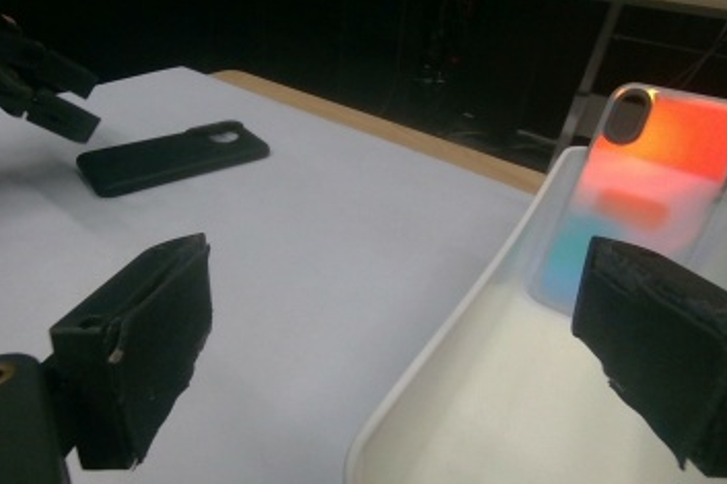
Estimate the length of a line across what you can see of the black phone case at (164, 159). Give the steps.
True size ≈ 16.2 cm
Edge pixels: (84, 178), (259, 138)
Size in pixels = √((259 - 84)² + (178 - 138)²) = 180 px
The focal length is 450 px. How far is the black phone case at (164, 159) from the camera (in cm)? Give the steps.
Depth = focal length · true size / size in pixels = 450 · 16.2 / 180 = 40.5 cm
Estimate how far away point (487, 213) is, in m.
0.39
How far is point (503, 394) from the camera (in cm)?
24.1
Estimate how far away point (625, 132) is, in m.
0.27
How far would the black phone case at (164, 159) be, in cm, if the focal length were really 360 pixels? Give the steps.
Depth = focal length · true size / size in pixels = 360 · 16.2 / 180 = 32.4 cm
